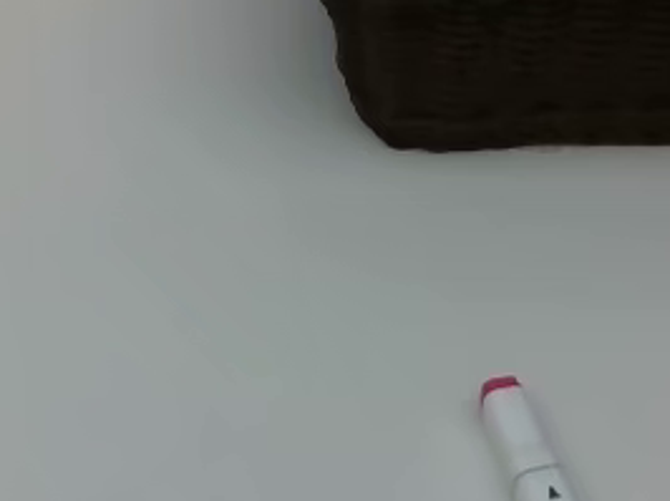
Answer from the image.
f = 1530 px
Estimate the real-world distance between the point at (212,444) and the point at (44,124).
[1] 16 centimetres
[2] 10 centimetres
1
What depth would a depth sensor at the camera report for the point at (573,353)?
[1] 49 centimetres
[2] 23 centimetres
1
Q: distance between the point at (434,200) and the point at (573,353)?
[1] 4 centimetres
[2] 8 centimetres
2
Compute the depth of the point at (434,200) in camera coordinates.
[1] 54 centimetres
[2] 33 centimetres
[3] 20 centimetres
1
I'd like the distance from the camera to the point at (109,129).
[1] 33 centimetres
[2] 56 centimetres
[3] 11 centimetres
[4] 19 centimetres
2
As seen in the photo, which lies farther from the camera: the point at (212,444) or the point at (112,134)?
[1] the point at (112,134)
[2] the point at (212,444)
1
Camera-to-point at (285,122) range?
[1] 124 centimetres
[2] 56 centimetres
2
How far from the camera would you say the point at (44,124) is?
[1] 110 centimetres
[2] 56 centimetres
[3] 79 centimetres
[4] 155 centimetres
2
